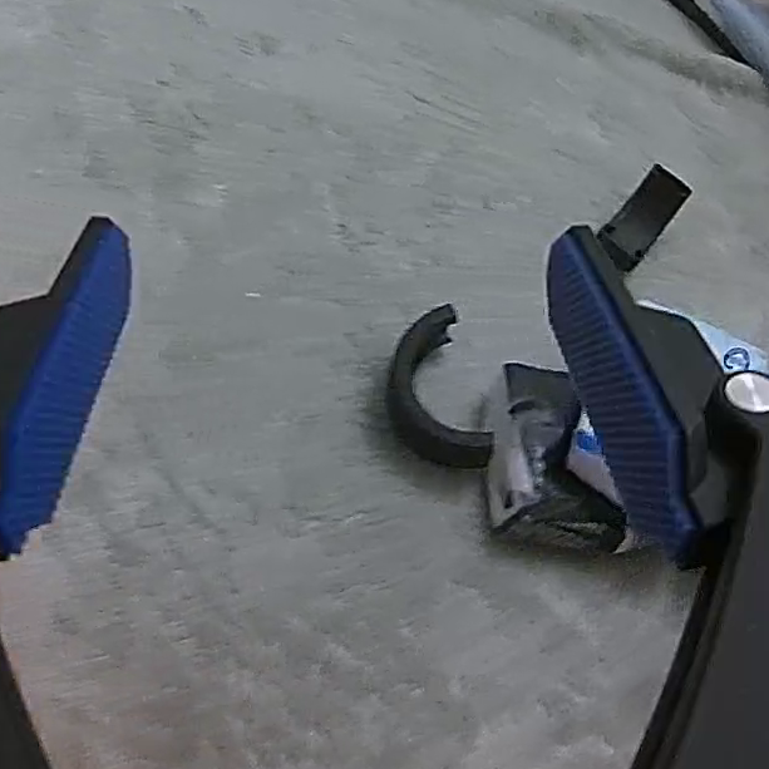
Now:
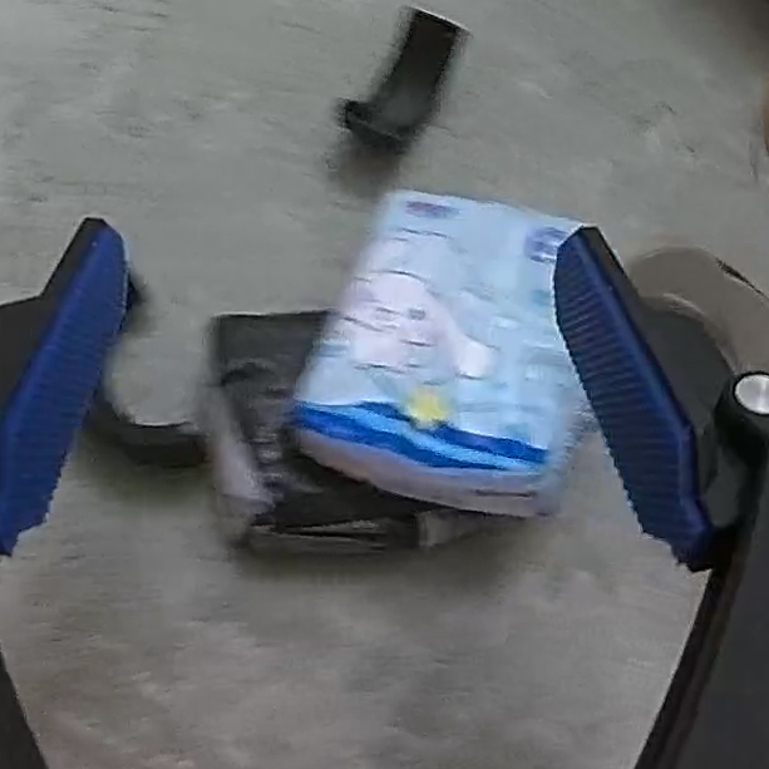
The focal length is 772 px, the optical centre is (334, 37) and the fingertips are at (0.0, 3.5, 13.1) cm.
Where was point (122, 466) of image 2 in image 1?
[412, 461]
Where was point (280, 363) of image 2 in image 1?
[548, 403]
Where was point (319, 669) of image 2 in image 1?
[527, 631]
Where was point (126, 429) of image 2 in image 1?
[445, 433]
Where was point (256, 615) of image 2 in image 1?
[495, 584]
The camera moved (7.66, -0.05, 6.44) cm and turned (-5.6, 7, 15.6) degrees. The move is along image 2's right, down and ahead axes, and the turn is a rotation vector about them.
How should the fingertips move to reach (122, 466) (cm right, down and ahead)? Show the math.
Same point in image 1: (412, 461)
Lens distortion: too large to triangulate
Depth ≈ 15.0 cm
Right of the camera ≈ -4.8 cm
Down from the camera ≈ 9.7 cm
Offset = (right, down, depth) - fingertips = (-4.8, 9.7, 15.0) - (0.0, 3.5, 13.1) = (-4.8, 6.2, 1.9) cm
Between the fingers? no
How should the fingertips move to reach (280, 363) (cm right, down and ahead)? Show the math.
Same point in image 1: (548, 403)
Lens distortion: too large to triangulate
Depth ≈ 15.9 cm
Right of the camera ≈ -1.2 cm
Down from the camera ≈ 7.2 cm
Offset = (right, down, depth) - fingertips = (-1.2, 7.2, 15.9) - (0.0, 3.5, 13.1) = (-1.2, 3.7, 2.8) cm
Between the fingers? no
